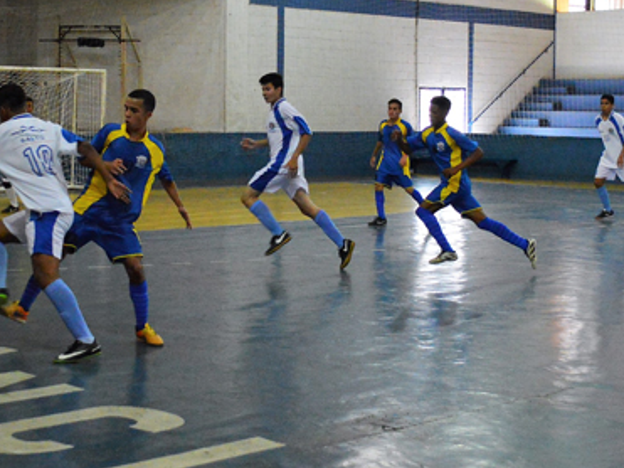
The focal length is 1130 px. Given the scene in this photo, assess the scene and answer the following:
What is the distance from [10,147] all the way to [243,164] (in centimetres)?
2168

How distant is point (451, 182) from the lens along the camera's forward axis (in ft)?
44.6

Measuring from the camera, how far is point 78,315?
7.95m

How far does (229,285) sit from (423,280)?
216 cm

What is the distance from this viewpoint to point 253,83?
2994 cm

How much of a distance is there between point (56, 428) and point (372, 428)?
177 centimetres

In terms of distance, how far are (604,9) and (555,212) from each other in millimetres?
18481

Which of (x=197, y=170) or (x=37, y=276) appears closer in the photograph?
(x=37, y=276)

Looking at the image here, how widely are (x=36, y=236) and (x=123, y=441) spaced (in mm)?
2488

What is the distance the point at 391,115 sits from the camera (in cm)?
1862

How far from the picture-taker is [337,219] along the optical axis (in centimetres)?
1937

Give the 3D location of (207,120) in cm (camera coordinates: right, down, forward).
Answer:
(-277, -302, 2977)

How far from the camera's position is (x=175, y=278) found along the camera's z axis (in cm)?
1214

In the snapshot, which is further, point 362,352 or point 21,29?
point 21,29

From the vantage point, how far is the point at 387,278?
491 inches

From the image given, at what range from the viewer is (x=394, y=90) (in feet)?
110

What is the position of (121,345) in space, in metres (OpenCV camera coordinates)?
(-1.45, 0.85, 8.59)

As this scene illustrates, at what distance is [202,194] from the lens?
24769 mm

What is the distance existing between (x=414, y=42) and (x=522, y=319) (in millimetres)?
24813

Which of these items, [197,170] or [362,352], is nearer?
[362,352]

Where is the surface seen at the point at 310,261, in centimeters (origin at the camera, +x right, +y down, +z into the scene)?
(-2, 34, 1373)

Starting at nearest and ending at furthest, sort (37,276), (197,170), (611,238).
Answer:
(37,276), (611,238), (197,170)

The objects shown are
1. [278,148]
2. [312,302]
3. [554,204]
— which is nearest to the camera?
[312,302]
